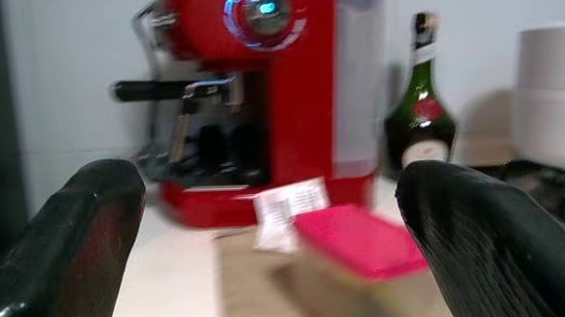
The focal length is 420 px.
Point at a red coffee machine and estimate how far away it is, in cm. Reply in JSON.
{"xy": [283, 43], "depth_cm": 43.1}
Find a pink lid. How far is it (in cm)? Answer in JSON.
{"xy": [376, 248], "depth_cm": 26.4}
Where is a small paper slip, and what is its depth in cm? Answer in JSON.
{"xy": [278, 204], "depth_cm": 45.5}
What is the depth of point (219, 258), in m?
0.397
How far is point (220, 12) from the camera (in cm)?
42.3
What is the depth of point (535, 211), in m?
0.066
